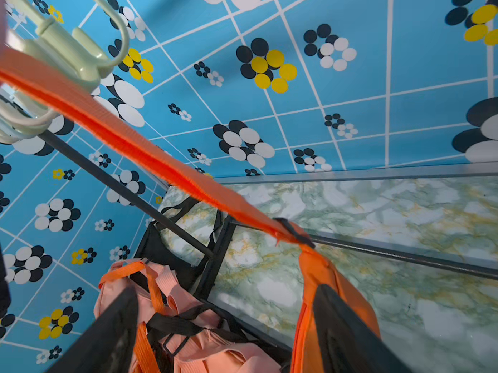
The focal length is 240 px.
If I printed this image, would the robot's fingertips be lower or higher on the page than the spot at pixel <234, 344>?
higher
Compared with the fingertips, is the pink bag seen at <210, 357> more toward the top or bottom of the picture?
bottom
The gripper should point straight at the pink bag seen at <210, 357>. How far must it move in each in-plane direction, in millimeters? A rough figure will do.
18 mm to the left, 369 mm down
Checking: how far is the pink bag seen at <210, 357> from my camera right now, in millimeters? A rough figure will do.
404 mm
